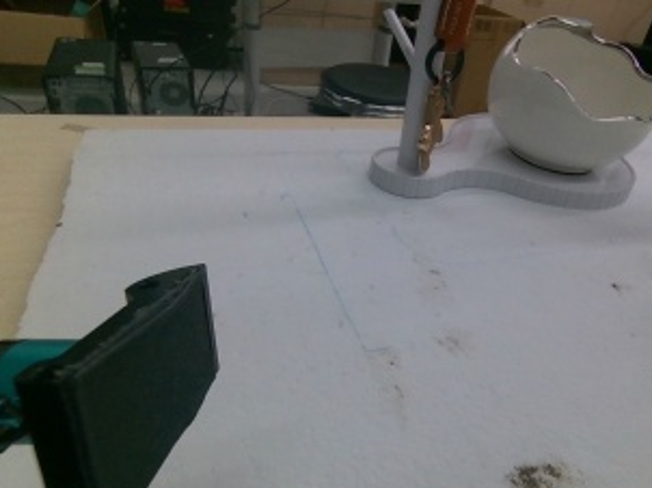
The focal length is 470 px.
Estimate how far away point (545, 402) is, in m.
0.209
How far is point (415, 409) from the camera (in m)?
0.195
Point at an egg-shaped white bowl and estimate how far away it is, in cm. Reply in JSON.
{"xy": [579, 72], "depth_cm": 41.1}
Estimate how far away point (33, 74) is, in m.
1.929
